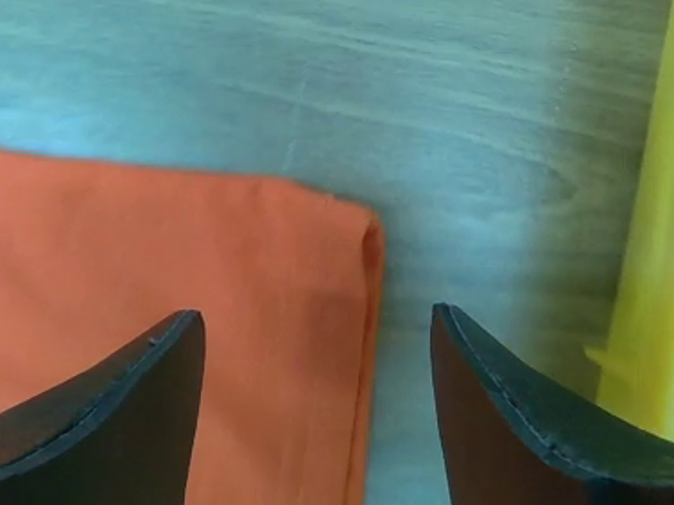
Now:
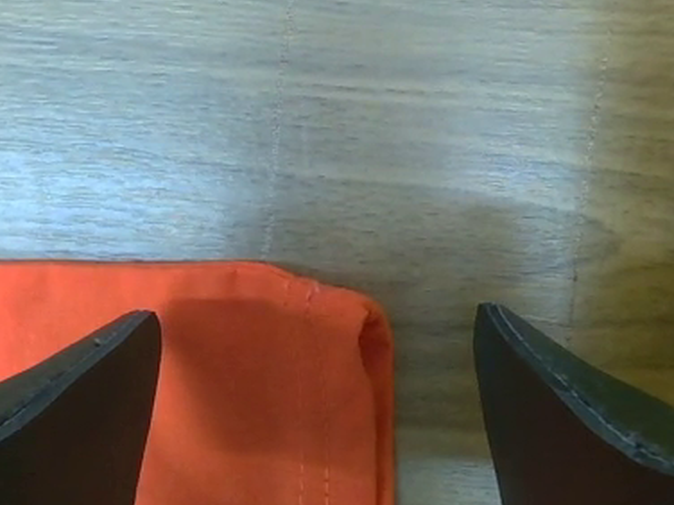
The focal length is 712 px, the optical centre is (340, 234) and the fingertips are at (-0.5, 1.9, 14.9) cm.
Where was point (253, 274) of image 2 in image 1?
[275, 188]
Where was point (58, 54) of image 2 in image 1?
out of view
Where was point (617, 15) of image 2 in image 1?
[587, 7]
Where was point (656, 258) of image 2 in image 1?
[600, 206]
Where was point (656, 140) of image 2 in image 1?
[608, 111]
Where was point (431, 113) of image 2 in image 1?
[432, 70]
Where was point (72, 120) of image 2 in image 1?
[131, 43]
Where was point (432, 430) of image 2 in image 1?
[408, 332]
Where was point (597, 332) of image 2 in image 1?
[549, 261]
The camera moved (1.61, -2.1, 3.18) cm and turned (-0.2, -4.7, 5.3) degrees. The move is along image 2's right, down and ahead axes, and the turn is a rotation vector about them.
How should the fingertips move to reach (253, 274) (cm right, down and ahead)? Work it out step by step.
In image 1: (275, 188)
Lens distortion: small
Without the rotation = (275, 188) rotated by (0.2, 4.7, -5.3) degrees = (329, 189)
Disparity in y = 189 - 274 = -85 px
Pixels from centre = 189 - 234 = -45 px
Depth = (focal length * move down - pixels from centre * move ahead) / disparity = (712 * (-2.1) - (-45) * 3.18) / (-85) = (-1495.2 - (-143.1)) / (-85) = -1352.1 / (-85) = 15.9 cm
Right of the camera = (x - centre x) * depth / focal length = (253 - 340) * 15.9 / 712 = -1.9 cm
Down from the camera = (y - centre y) * depth / focal length = (274 - 234) * 15.9 / 712 = 0.9 cm
From the fingertips = (right, down, depth) - fingertips = (-1.9, 0.9, 15.9) - (-0.5, 1.9, 14.9) = (-1.4, -1.0, 1.0) cm
Would closing now pinch that exact spot? maybe
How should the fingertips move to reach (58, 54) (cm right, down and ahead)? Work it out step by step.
In image 1: out of view, so can't triangulate
Depth ≈ 15.8 cm
Right of the camera = (x - centre x) * depth / focal length = (58 - 340) * 15.8 / 712 = -6.3 cm
Down from the camera = (y - centre y) * depth / focal length = (54 - 234) * 15.8 / 712 = -4.0 cm
From the fingertips = (right, down, depth) - fingertips = (-6.3, -4.0, 15.8) - (-0.5, 1.9, 14.9) = (-5.8, -5.9, 0.9) cm
Would closing now pinch that exact spot? no
